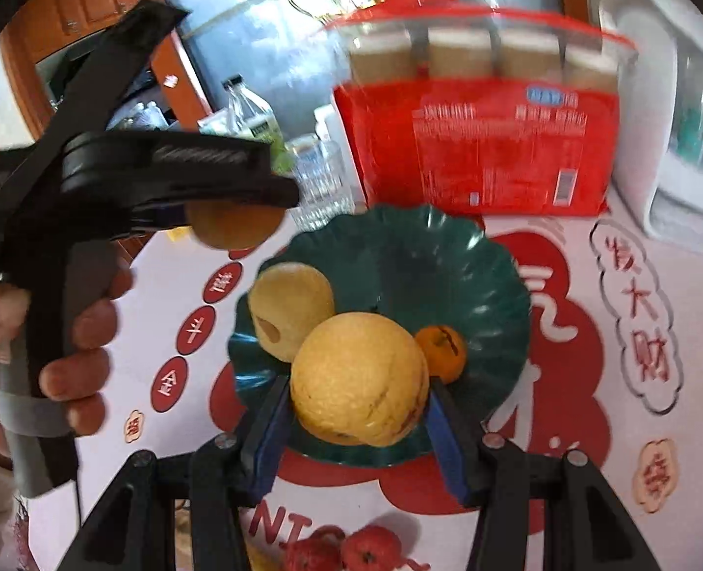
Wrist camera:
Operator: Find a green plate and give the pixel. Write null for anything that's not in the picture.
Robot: (x=430, y=261)
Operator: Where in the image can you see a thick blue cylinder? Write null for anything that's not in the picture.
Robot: null
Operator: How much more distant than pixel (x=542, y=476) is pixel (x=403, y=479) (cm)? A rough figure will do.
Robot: 10 cm
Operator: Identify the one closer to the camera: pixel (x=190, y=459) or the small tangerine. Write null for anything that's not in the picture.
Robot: pixel (x=190, y=459)
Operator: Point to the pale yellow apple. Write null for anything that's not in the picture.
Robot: (x=288, y=305)
